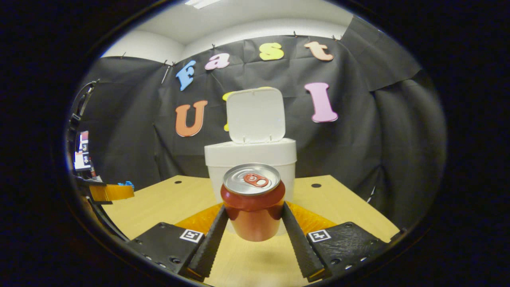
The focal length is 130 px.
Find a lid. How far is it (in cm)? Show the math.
Pixel: (255, 113)
Opposite edges: (227, 118), (284, 113)
Apparent size = √((284 − 227)² + (118 − 113)²) = 57 px
True size ≈ 19.3 cm
Distance from the camera = focal length × true size / apparent size = 130 × 19.3 / 57 = 44.0 cm
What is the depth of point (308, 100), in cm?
68.8
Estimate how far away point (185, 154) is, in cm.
86.9
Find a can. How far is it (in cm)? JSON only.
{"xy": [252, 191], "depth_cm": 9.8}
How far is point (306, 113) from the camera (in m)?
0.697
